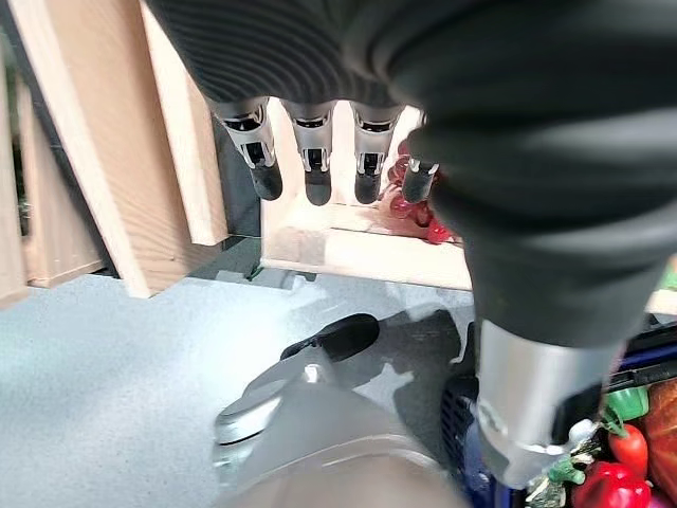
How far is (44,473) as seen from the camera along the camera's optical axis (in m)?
0.59

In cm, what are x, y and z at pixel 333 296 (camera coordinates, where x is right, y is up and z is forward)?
(-2.4, -4.5, 64.7)

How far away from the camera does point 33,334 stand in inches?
23.78

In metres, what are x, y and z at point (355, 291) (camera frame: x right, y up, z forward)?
(0.020, -0.035, 0.651)

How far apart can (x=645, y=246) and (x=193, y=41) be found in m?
0.08

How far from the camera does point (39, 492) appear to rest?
588 mm

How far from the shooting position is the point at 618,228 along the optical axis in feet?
0.14

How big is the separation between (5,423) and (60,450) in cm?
11.2

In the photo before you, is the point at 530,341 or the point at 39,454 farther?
the point at 39,454

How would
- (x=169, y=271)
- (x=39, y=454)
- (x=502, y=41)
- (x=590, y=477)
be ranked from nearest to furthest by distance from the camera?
(x=502, y=41) → (x=169, y=271) → (x=590, y=477) → (x=39, y=454)

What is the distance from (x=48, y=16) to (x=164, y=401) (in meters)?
0.63

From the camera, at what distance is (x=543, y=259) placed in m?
0.05

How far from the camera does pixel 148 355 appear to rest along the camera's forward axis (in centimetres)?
61.7

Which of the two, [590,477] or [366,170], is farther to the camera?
[590,477]

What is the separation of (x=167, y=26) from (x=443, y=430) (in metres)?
0.62

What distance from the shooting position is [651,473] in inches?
16.32

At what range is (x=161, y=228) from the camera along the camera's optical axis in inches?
8.39

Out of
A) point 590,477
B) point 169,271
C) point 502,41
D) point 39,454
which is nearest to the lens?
point 502,41

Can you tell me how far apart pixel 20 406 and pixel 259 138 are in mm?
788

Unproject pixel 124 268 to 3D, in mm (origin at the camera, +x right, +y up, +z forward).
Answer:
(-143, 4, 214)

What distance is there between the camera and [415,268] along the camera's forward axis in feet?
0.71

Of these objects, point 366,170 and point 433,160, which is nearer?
point 433,160

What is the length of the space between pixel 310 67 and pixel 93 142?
15.5 centimetres
